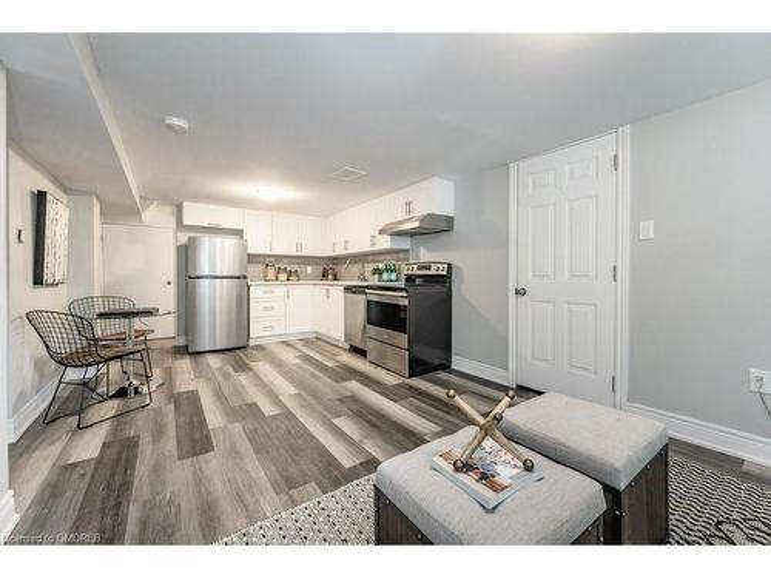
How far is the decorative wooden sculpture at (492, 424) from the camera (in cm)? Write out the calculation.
Opposite edges: (452, 463), (534, 463)
Real size: about 25.4 cm
Apparent size = 534 - 452 = 82 px
Focal length: about 320 px
Depth = focal length * real size / apparent size = 320 * 25.4 / 82 = 99.1 cm
